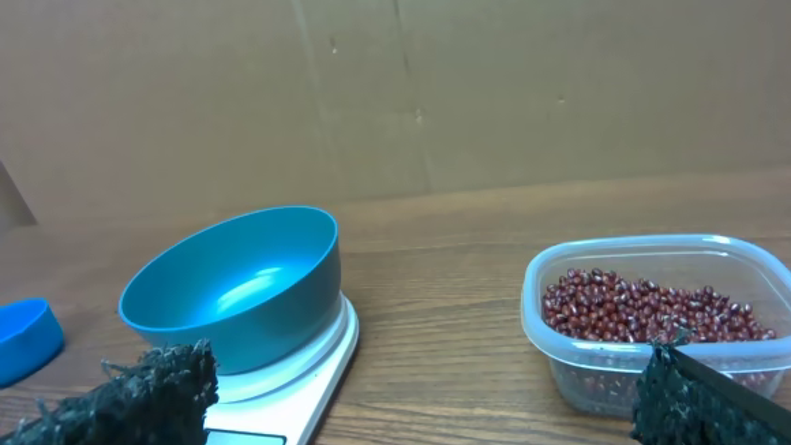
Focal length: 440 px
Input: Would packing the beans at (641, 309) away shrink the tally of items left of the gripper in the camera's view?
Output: No.
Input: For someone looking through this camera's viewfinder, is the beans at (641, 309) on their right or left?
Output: Right.
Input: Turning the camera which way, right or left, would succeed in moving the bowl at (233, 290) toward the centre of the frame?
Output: Left.
